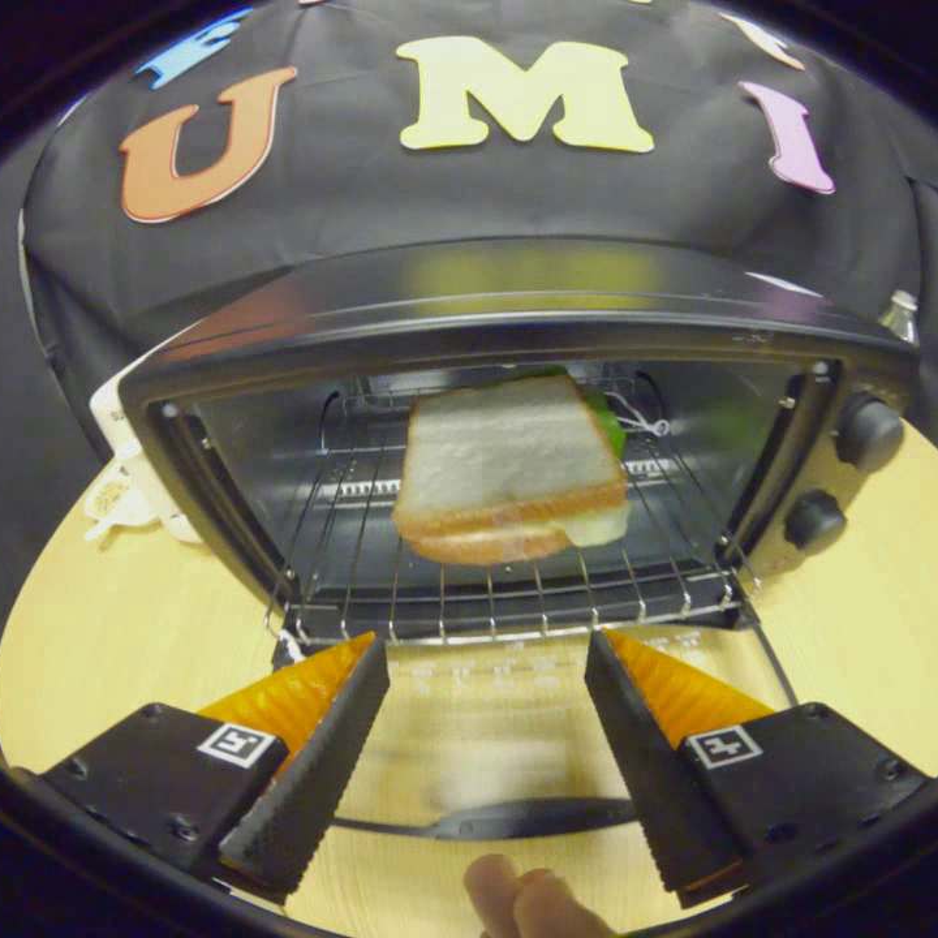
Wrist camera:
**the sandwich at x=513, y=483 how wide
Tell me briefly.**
Edge to edge, the sandwich at x=513, y=483 spans 9.8 cm.

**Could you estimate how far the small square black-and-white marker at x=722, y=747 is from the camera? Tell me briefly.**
The range from the camera to the small square black-and-white marker at x=722, y=747 is 6.2 cm.

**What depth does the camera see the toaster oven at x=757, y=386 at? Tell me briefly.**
Measured from the camera, the toaster oven at x=757, y=386 is 15.8 cm away.

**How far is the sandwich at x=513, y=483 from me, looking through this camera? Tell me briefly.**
The camera sees the sandwich at x=513, y=483 at a depth of 17.5 cm.

